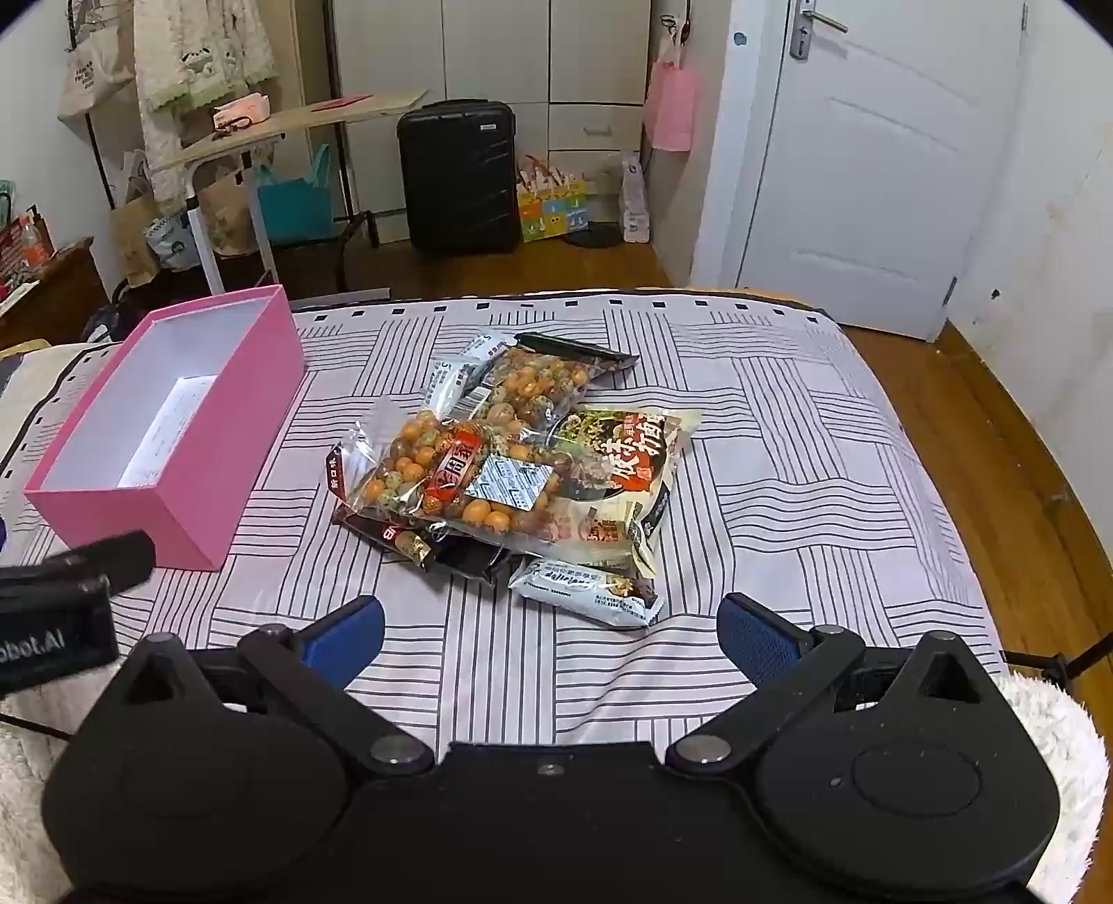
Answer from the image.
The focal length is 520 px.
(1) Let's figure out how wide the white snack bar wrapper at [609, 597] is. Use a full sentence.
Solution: Edge to edge, the white snack bar wrapper at [609, 597] spans 3.1 cm.
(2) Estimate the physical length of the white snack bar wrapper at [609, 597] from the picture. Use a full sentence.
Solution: Along its longest axis, the white snack bar wrapper at [609, 597] measures 9.2 cm.
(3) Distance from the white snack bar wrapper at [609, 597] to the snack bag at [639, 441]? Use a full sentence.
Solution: The estimated distance from the white snack bar wrapper at [609, 597] to the snack bag at [639, 441] is 12.2 cm.
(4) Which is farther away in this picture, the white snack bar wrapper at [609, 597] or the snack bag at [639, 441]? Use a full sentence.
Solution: Seen from the camera, of the white snack bar wrapper at [609, 597] and the snack bag at [639, 441] the further one is the snack bag.
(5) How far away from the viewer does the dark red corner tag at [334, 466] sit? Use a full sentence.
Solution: Seen from the camera, the dark red corner tag at [334, 466] lies at a depth of 35.6 cm.
